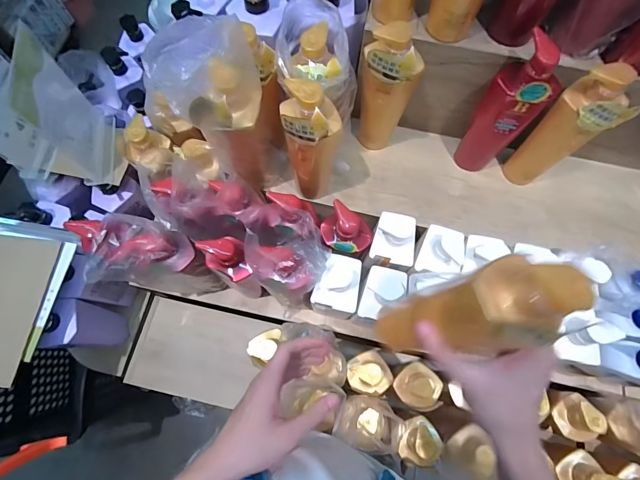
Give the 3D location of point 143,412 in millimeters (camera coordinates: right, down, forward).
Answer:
(-699, 685, 1431)

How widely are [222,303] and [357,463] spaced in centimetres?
40.7

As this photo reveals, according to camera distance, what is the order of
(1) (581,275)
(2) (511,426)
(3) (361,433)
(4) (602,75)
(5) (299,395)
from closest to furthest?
(1) (581,275), (2) (511,426), (4) (602,75), (3) (361,433), (5) (299,395)

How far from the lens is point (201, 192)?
56.5 centimetres

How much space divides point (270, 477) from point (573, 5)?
66.2cm

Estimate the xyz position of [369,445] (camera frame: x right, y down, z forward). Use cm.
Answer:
(7.3, 30.5, 53.7)

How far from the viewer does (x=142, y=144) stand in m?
0.602

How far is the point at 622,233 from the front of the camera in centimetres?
62.1

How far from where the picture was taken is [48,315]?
0.593 metres

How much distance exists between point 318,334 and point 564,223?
18.60 inches

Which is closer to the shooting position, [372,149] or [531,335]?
[531,335]

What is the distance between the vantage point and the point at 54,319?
0.626 m

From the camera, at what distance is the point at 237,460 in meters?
0.353

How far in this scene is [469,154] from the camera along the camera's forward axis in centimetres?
64.7

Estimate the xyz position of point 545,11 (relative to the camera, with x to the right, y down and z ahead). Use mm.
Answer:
(295, -300, 473)

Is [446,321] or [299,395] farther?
[299,395]

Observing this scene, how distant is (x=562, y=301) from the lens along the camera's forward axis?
250mm

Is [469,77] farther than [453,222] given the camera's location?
No

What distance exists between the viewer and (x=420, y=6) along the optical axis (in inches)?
20.83

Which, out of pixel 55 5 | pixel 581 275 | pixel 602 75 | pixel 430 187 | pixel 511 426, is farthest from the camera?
pixel 55 5

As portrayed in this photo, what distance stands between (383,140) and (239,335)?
527mm

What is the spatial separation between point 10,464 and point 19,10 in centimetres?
206.0

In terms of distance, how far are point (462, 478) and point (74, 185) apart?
0.905 meters
